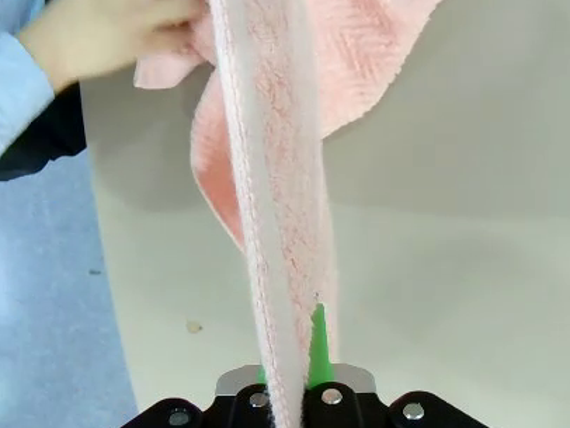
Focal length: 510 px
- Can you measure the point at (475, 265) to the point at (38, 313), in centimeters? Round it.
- Close to 172 cm.
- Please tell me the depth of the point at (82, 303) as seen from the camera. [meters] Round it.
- Around 1.67 m.
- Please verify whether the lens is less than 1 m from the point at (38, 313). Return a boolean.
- False
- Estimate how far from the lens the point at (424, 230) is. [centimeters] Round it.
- It's roughly 47 cm from the lens.
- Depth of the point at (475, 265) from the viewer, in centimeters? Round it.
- I'd say 47 cm.
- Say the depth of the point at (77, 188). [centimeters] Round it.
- 154 cm from the camera.
